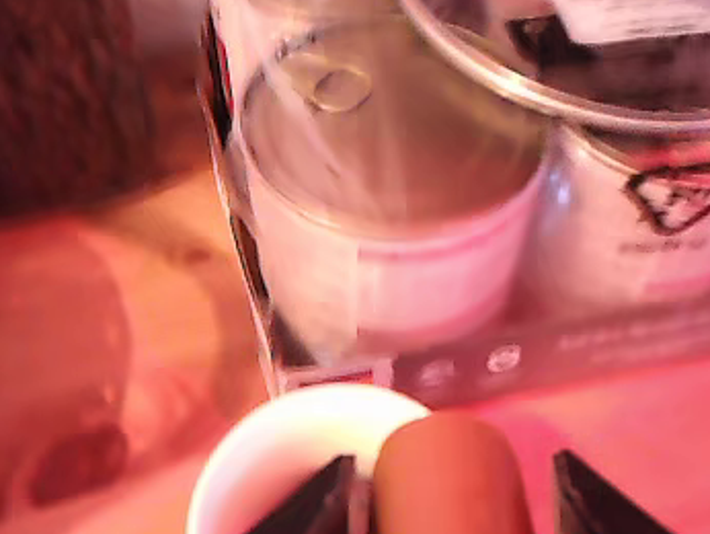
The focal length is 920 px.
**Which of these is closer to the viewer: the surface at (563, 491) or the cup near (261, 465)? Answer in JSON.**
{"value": "surface at (563, 491)"}

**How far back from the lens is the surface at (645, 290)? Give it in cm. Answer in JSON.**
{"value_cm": 33.1}

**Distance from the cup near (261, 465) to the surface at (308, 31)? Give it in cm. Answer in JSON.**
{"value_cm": 14.6}

